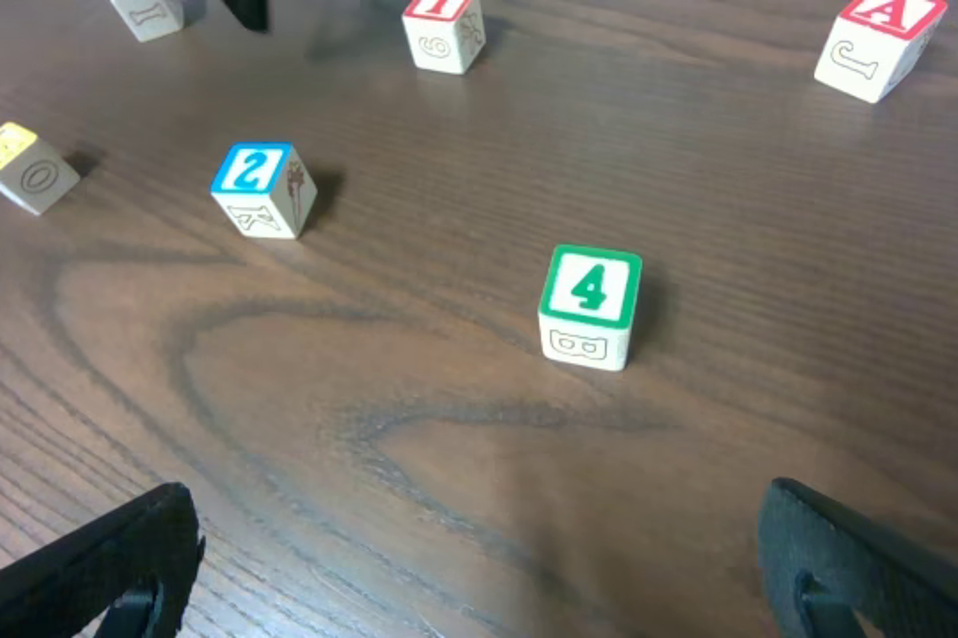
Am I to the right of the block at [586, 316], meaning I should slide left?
no
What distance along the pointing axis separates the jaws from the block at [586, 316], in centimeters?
9.5 centimeters ahead.
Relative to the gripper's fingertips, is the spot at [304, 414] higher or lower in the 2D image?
In the 2D image, the spot at [304, 414] appears higher than the gripper's fingertips.
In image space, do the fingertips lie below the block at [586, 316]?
Yes.
